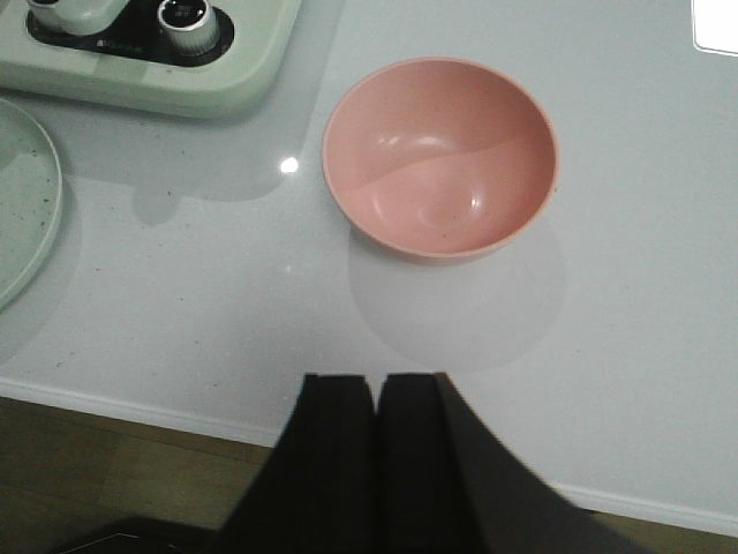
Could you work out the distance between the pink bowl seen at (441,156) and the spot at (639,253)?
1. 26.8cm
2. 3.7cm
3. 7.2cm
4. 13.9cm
4

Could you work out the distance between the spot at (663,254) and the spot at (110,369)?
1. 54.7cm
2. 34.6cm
2

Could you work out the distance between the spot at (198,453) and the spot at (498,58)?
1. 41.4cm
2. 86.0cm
2

